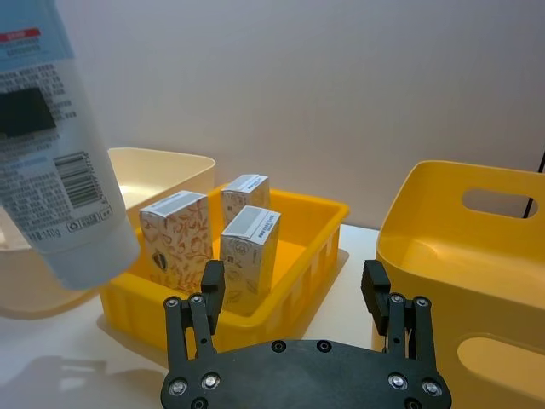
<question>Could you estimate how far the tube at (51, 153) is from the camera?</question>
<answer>roughly 6.2 in</answer>
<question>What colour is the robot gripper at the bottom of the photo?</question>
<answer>Black</answer>
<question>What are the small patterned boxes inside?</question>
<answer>The yellow basket in the middle</answer>
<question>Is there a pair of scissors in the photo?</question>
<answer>No</answer>
